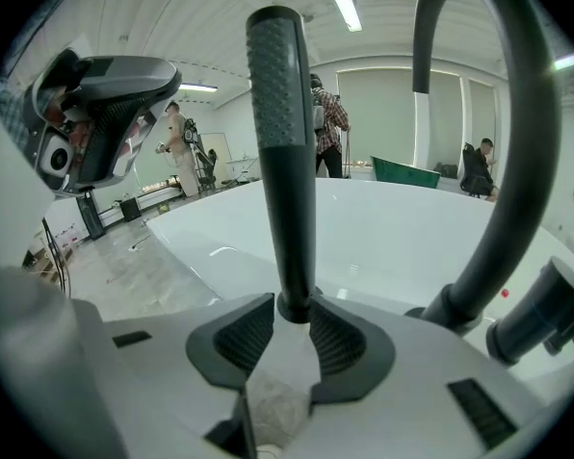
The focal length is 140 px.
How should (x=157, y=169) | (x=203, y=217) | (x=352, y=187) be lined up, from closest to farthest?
(x=203, y=217) → (x=352, y=187) → (x=157, y=169)

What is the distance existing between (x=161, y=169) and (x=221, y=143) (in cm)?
206.7

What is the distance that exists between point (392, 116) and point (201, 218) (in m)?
3.598

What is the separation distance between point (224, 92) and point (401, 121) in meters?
4.766

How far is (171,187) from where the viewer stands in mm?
3707

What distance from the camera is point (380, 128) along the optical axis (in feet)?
7.458

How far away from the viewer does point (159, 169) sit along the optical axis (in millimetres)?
3386

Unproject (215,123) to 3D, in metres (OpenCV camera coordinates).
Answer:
(-2.450, -3.550, 3.947)

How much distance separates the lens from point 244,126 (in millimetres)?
3708

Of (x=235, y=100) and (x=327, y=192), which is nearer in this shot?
(x=327, y=192)

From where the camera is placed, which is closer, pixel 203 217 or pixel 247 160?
pixel 203 217

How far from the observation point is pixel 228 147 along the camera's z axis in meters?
4.362

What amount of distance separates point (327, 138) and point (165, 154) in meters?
4.822

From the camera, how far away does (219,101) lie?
3.489 meters

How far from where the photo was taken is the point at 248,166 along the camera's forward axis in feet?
12.652

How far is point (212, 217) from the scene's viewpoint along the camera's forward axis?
17.89 inches

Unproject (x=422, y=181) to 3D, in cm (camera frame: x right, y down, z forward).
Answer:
(217.9, -75.2, 175.4)

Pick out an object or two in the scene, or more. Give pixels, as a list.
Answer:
- black faucet fittings (544,316)
- tall curved spout (518,159)
